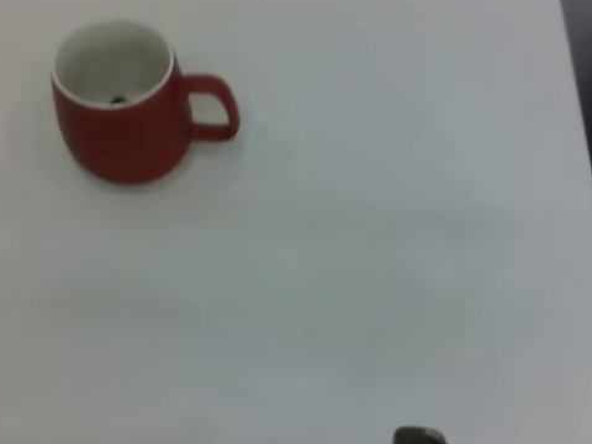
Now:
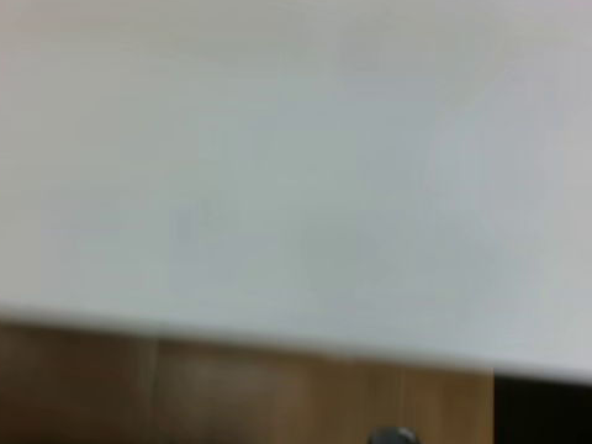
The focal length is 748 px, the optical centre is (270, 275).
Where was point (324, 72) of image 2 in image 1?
[287, 325]
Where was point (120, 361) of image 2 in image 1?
out of view
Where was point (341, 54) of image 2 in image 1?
[300, 311]
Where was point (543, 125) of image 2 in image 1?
[477, 361]
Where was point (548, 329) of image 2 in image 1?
out of view
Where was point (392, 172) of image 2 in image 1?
[353, 406]
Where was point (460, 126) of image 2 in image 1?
[407, 365]
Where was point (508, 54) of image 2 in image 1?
[439, 306]
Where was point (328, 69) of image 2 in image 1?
[290, 323]
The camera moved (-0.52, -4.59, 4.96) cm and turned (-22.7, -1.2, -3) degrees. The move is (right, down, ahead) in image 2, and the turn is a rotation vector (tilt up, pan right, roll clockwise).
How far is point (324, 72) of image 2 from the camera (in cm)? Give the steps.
In image 1: (287, 325)
Lens distortion: small
With the camera's turn undone = (287, 325) rotated by (22.7, 1.2, 3) degrees = (310, 21)
Parallax in y = 21 − 72 = -51 px
Pixels from centre = 21 − 275 = -254 px
Depth = (focal length × move down − pixels from centre × move ahead) ÷ parallax = (748 × (-4.59) − (-254) × 4.96) ÷ (-51) = (-3433.32 − (-1259.84)) ÷ (-51) = -2173.48 ÷ (-51) = 42.6 cm
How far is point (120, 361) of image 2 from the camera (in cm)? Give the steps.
In image 1: out of view, so can't triangulate
Depth by eye ≈ 43.9 cm
